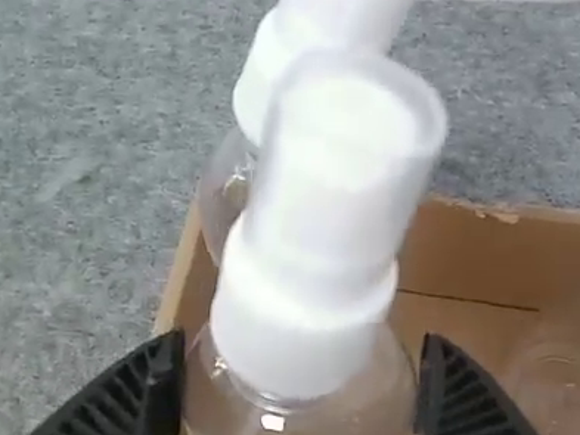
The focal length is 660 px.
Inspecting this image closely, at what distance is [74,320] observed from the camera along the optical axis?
22.9 cm

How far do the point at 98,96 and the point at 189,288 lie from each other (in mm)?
140

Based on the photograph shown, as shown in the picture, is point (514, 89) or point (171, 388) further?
point (514, 89)

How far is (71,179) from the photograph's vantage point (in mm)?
263

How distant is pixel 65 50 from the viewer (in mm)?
299

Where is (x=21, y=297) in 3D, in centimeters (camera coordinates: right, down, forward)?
(-9.6, 2.8, 23.4)

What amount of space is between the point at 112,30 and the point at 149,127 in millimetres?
61

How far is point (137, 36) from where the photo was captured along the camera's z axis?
30.4 cm

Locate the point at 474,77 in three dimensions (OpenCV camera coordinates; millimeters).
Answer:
(77, -59, 284)

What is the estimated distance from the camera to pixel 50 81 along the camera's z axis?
0.289m

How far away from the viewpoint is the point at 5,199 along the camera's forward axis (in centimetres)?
25.7

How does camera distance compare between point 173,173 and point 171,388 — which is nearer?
point 171,388

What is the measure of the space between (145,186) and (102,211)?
0.019 metres

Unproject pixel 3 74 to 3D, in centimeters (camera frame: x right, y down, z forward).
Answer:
(-12.6, -6.3, 29.2)

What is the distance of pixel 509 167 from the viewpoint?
25.8cm

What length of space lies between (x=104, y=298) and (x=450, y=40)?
184 millimetres

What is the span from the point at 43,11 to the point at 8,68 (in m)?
0.037

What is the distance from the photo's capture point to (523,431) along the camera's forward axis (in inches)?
3.99

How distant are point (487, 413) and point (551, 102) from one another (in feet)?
0.661

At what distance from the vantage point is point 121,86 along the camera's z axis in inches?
11.33
